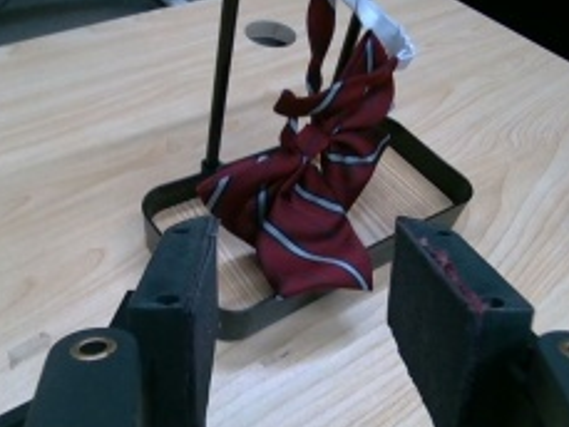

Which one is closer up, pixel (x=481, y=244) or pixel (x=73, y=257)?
pixel (x=73, y=257)
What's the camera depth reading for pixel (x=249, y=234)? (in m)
0.300
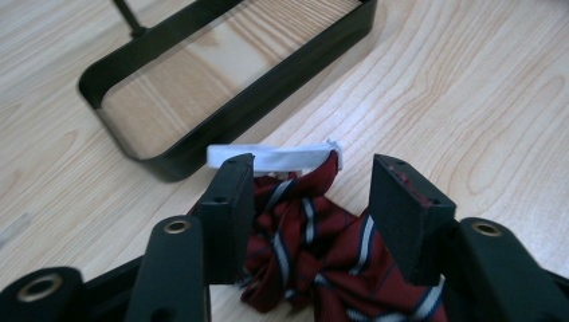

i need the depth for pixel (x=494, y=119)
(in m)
0.171
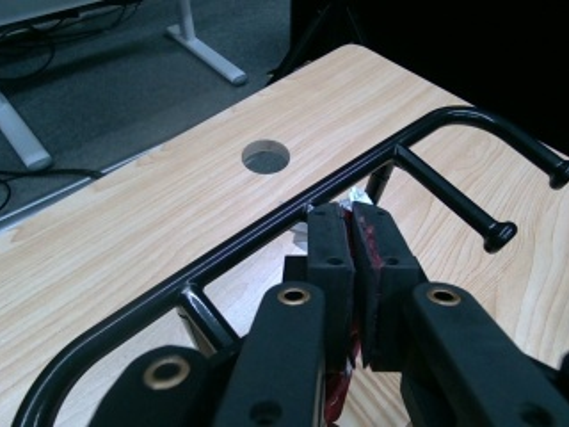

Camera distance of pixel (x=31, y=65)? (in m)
1.543
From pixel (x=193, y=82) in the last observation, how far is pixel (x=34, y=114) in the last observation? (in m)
0.549
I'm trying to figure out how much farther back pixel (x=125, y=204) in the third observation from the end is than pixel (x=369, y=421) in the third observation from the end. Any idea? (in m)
0.072
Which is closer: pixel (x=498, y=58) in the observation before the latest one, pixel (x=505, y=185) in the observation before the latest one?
pixel (x=505, y=185) in the observation before the latest one
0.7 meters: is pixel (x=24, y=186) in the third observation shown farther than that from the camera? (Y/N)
Y.
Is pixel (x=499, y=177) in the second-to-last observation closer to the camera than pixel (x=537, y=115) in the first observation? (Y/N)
Y.
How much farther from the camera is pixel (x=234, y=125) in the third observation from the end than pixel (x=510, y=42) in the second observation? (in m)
0.216
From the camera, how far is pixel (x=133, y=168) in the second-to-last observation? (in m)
0.185
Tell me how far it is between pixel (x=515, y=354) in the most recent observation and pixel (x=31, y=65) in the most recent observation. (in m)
1.895
